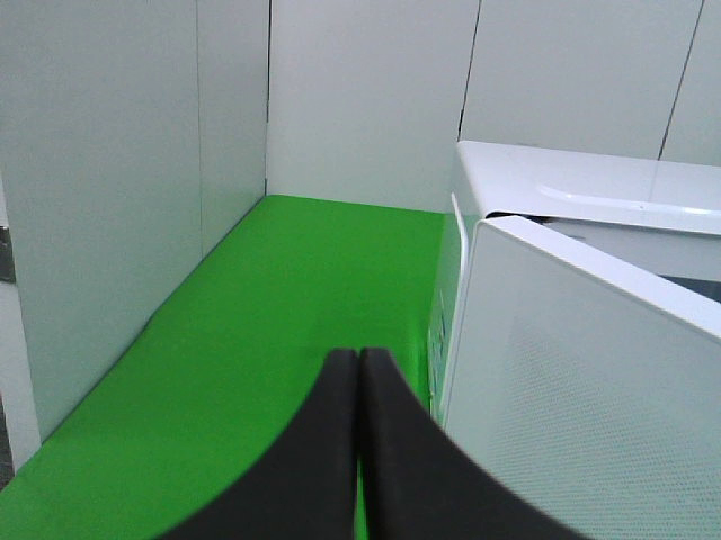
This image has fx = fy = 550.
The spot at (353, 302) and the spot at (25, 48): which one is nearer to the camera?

the spot at (25, 48)

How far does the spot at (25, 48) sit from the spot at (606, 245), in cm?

approx. 42.1 cm

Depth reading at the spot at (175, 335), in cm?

approx. 65.8 cm

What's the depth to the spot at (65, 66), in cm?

approx. 45.4 cm

